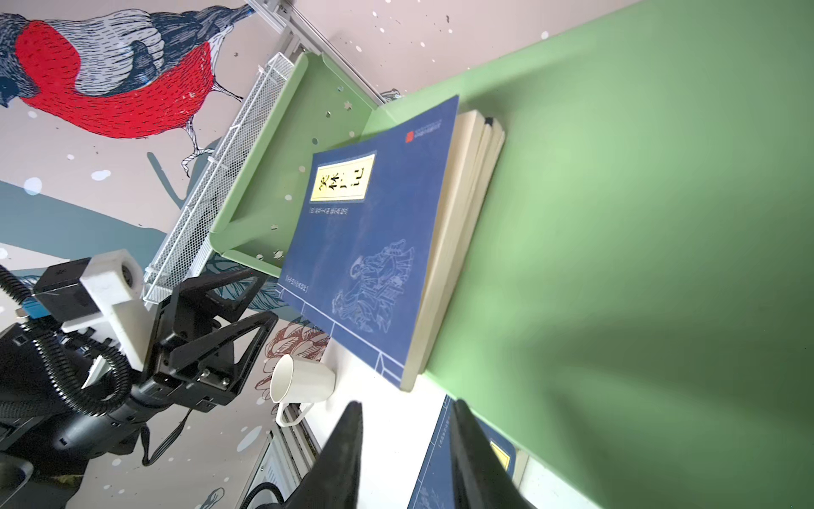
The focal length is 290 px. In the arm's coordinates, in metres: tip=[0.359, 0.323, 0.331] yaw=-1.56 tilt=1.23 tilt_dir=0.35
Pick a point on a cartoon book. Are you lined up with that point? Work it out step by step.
Cartoon book: at (397, 189)
Going straight down, the gripper lands at: (468, 424)
Error right in the picture ~ -0.008 m
Error up in the picture ~ 0.108 m
Picture right, in the arm's axes = (cos(yaw), sin(yaw)) = (cos(-1.56), sin(-1.56)) = (0.011, -1.000)
Picture up, in the arm's axes = (-sin(yaw), cos(yaw)) = (1.000, 0.011)
Move = error right * picture right + error up * picture up = -0.008 * (0.011, -1.000) + 0.108 * (1.000, 0.011) = (0.108, 0.009) m
New position = tip + move = (0.359, 0.323) + (0.108, 0.009) = (0.467, 0.332) m
Length of the move = sqrt(0.108**2 + 0.009**2) = 0.108 m
Lined up (within 0.02 m)? 0.108 >= 0.02, so no
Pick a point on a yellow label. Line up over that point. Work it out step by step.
Yellow label: at (343, 179)
Going straight down, the gripper lands at: (468, 424)
Error right in the picture ~ -0.063 m
Error up in the picture ~ 0.158 m
Picture right, in the arm's axes = (cos(yaw), sin(yaw)) = (cos(-1.56), sin(-1.56)) = (0.011, -1.000)
Picture up, in the arm's axes = (-sin(yaw), cos(yaw)) = (1.000, 0.011)
Move = error right * picture right + error up * picture up = -0.063 * (0.011, -1.000) + 0.158 * (1.000, 0.011) = (0.157, 0.065) m
New position = tip + move = (0.359, 0.323) + (0.157, 0.065) = (0.516, 0.388) m
Length of the move = sqrt(0.157**2 + 0.065**2) = 0.170 m
Lined up before moving (within 0.02 m)? 0.170 >= 0.02, so no
